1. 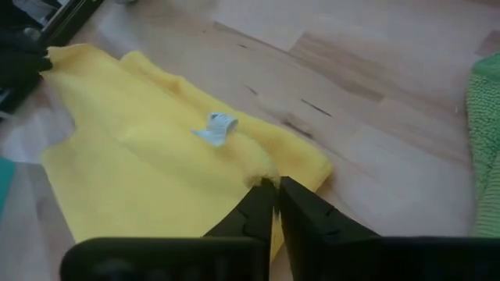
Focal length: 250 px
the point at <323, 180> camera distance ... 0.159 metres
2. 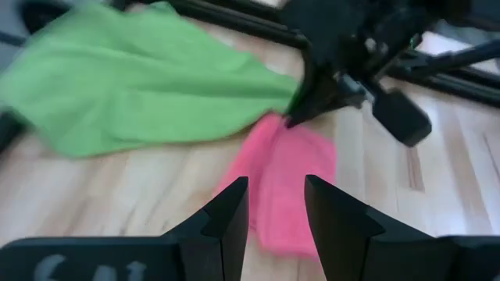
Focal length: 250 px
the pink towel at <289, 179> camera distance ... 0.274 metres
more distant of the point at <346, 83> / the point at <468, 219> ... The point at <468, 219>
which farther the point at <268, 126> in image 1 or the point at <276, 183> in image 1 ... The point at <268, 126> in image 1
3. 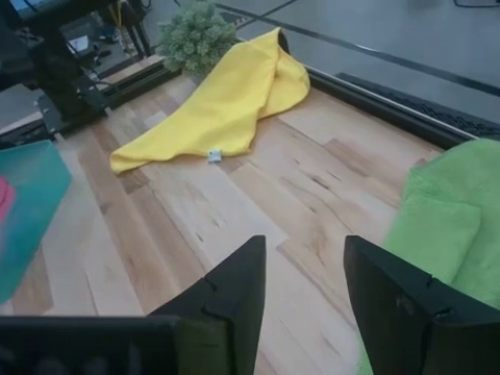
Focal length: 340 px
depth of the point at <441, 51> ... 2.018 metres
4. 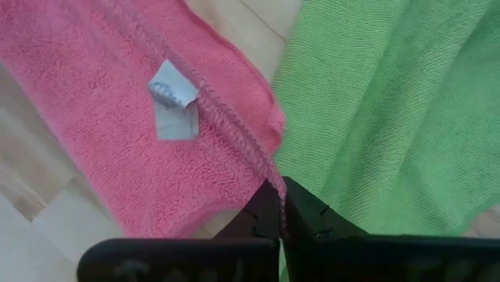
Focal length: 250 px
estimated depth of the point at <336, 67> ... 0.187 metres
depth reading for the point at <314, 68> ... 0.187 metres
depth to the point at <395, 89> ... 0.181 metres
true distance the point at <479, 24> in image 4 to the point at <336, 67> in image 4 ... 0.105 metres
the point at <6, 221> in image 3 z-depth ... 0.470 metres
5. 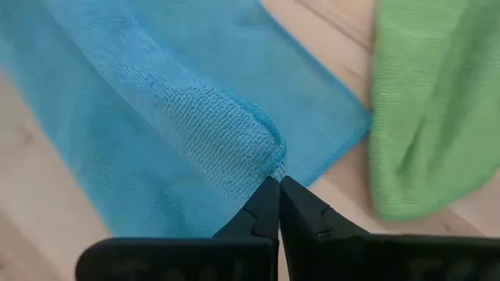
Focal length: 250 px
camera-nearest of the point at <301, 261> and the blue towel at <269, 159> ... The point at <301, 261>
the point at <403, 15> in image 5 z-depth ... 0.215 metres
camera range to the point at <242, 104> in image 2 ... 0.333 metres
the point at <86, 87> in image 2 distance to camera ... 0.300 metres
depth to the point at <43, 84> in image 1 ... 0.439 metres
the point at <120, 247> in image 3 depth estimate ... 0.444 metres
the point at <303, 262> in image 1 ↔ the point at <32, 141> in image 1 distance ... 0.455 metres
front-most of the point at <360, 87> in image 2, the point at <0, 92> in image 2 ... The point at <360, 87> in image 2
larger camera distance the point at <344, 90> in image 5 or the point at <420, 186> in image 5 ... The point at <344, 90> in image 5
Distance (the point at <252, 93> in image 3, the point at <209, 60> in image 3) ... 0.106 metres
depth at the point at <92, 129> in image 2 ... 0.279 metres
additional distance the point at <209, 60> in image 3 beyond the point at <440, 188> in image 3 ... 0.248 metres
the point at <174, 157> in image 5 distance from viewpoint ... 0.195 metres
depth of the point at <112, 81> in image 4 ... 0.176 metres
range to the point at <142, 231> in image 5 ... 0.185 metres
